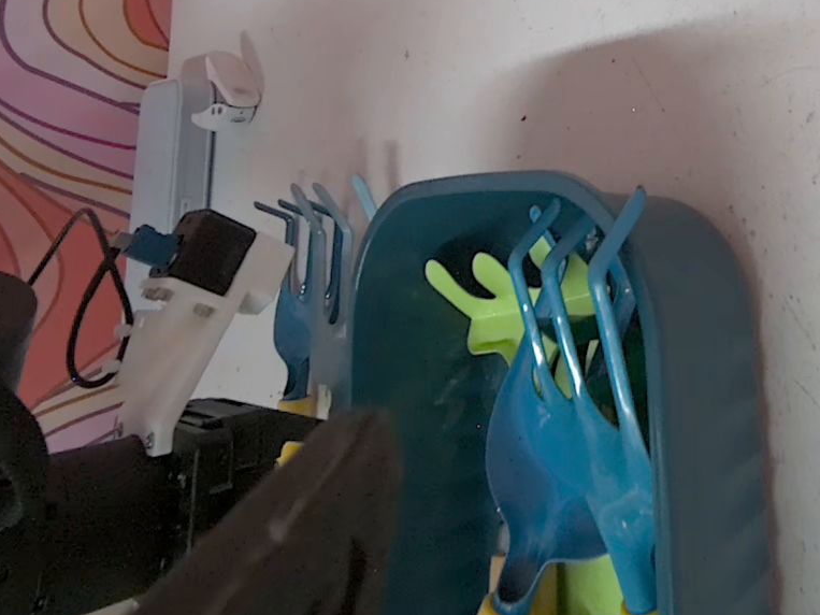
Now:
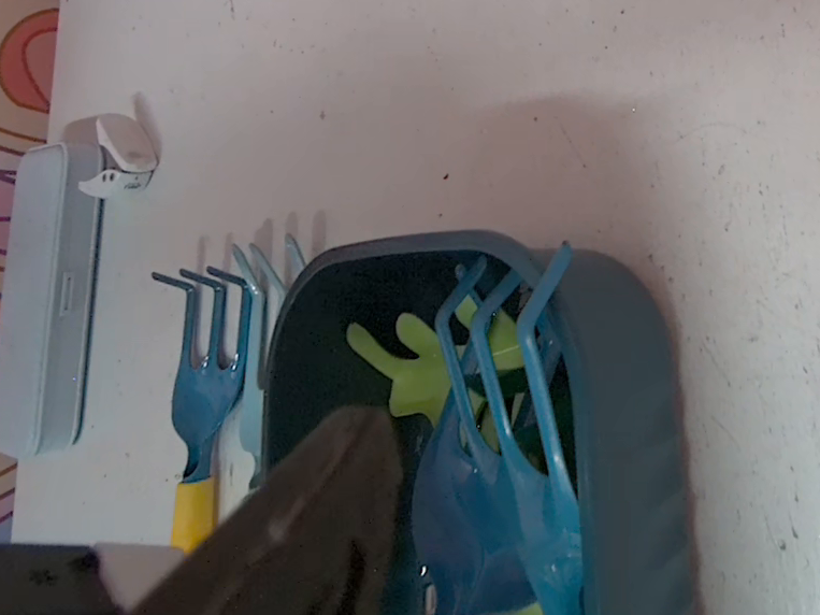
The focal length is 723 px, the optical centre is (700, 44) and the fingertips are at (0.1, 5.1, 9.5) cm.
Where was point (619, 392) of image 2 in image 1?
[694, 348]
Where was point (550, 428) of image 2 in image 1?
[622, 379]
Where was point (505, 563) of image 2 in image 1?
[576, 511]
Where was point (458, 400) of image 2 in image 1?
[531, 344]
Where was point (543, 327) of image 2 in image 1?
[616, 275]
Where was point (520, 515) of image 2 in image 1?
[591, 465]
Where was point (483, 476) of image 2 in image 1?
[555, 422]
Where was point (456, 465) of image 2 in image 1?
[529, 407]
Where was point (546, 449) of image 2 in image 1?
[618, 401]
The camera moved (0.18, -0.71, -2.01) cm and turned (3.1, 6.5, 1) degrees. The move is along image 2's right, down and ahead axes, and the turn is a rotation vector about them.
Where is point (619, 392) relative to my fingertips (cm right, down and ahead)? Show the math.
In image 1: (694, 348)
Lens distortion: small
Without the rotation = (694, 348) rotated by (-3.1, -6.5, -1) degrees = (616, 398)
Shift in y = 398 - 392 = 6 px, too small to triangulate
Depth by eye: about 21.8 cm
Right of the camera: about -2.4 cm
Down from the camera: about 9.8 cm
From the fingertips = (right, down, depth) - fingertips = (-2.4, 9.8, 21.8) - (0.1, 5.1, 9.5) = (-2.5, 4.7, 12.3) cm
Is that point where the fingertips would close? no
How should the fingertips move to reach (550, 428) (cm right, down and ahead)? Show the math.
In image 1: (622, 379)
Lens distortion: small, but non-square pixels can throw off triangulation
Depth by eye: about 20.1 cm
Right of the camera: about -4.1 cm
Down from the camera: about 10.0 cm
From the fingertips = (right, down, depth) - fingertips = (-4.1, 10.0, 20.1) - (0.1, 5.1, 9.5) = (-4.2, 4.9, 10.6) cm
Is that point where the fingertips would close? no
